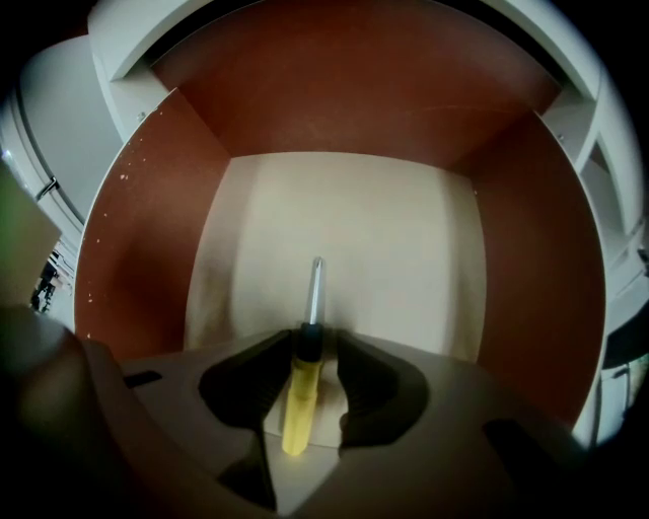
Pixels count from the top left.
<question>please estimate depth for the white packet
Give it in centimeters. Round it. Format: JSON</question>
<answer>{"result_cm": null}</answer>
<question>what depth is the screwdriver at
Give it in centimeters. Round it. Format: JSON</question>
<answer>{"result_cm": 9}</answer>
